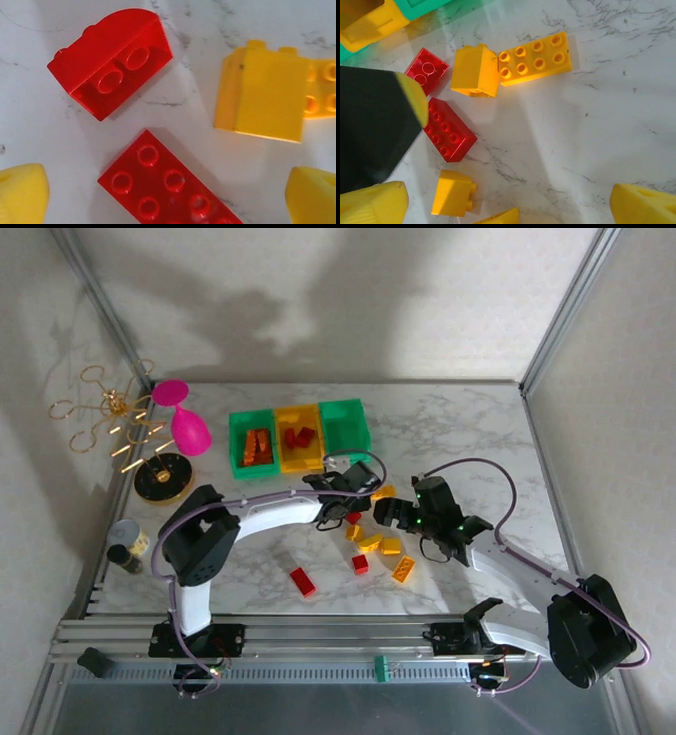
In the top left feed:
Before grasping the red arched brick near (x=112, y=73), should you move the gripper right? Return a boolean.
false
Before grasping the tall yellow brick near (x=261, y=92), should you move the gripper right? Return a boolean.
true
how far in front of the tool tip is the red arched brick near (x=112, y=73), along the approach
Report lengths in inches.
1.8
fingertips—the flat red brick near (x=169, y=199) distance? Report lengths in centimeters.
3.8
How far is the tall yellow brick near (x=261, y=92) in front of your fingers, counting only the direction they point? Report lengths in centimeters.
4.3
